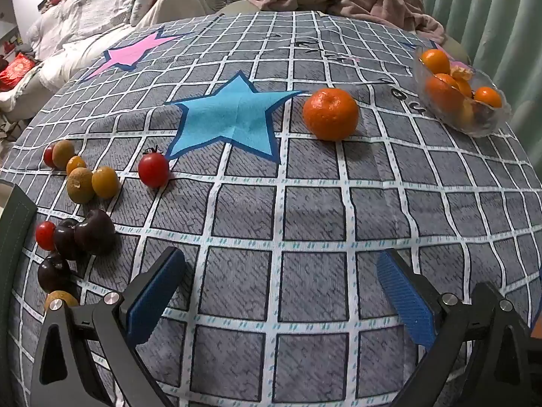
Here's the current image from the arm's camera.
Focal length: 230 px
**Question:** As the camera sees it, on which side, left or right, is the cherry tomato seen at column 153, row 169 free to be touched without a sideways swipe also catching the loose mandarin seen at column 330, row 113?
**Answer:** left

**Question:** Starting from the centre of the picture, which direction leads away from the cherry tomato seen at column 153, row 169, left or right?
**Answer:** right

